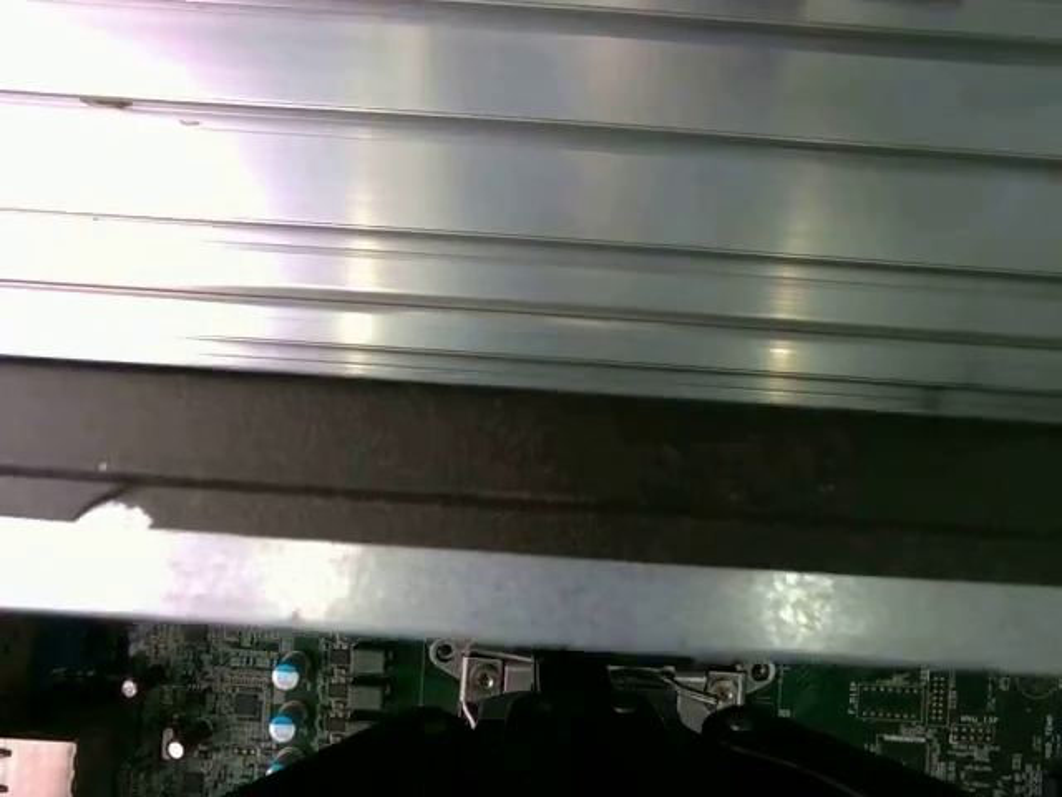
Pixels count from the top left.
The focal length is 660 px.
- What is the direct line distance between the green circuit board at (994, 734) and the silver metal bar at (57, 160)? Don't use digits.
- thirteen inches
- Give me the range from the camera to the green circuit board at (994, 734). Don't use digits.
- eight inches
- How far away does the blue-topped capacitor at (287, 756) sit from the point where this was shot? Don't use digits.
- eight inches
